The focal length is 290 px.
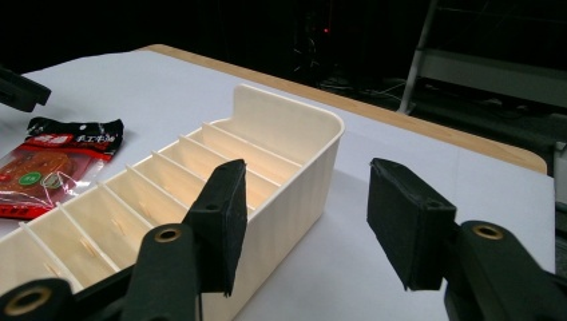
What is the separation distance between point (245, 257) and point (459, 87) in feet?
7.009

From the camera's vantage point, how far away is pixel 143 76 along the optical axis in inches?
20.21

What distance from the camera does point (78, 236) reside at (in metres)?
0.215

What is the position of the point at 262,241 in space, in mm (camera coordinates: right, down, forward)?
(-12, 47, 169)

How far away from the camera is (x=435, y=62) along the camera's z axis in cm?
148.5

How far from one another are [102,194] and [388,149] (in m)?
0.295

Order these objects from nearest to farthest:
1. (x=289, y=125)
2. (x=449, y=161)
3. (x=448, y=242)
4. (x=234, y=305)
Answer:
1. (x=448, y=242)
2. (x=234, y=305)
3. (x=289, y=125)
4. (x=449, y=161)

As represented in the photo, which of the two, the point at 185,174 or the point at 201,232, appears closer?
the point at 201,232

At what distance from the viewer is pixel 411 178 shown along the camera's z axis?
0.275ft

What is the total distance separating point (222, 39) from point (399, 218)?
64.99 inches

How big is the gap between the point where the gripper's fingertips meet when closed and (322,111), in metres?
0.131

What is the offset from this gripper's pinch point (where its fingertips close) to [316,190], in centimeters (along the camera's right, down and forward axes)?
(1.5, 1.5, 9.9)

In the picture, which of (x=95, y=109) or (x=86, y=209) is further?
(x=95, y=109)

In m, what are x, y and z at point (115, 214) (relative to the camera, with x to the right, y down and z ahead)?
(-0.132, 0.043, 0.229)

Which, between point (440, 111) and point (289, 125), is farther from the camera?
point (440, 111)

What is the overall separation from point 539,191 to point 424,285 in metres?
0.313

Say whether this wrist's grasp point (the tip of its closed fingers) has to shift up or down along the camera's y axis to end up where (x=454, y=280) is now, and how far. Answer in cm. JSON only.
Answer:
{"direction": "down", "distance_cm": 2.1}

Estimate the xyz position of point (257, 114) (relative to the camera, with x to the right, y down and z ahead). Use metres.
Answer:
(-0.024, -0.043, 0.274)

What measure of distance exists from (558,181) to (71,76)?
1.707 metres

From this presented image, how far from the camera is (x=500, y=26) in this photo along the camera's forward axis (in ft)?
4.718

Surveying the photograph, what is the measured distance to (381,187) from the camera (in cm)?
8.8

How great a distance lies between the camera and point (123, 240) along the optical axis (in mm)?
239

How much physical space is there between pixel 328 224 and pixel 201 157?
0.125 metres

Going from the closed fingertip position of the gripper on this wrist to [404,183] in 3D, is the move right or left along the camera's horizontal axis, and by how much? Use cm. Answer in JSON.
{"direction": "right", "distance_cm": 2.5}

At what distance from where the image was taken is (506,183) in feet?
0.989

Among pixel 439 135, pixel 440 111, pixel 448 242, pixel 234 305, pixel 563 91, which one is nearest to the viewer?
pixel 448 242

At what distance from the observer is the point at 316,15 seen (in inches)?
74.70
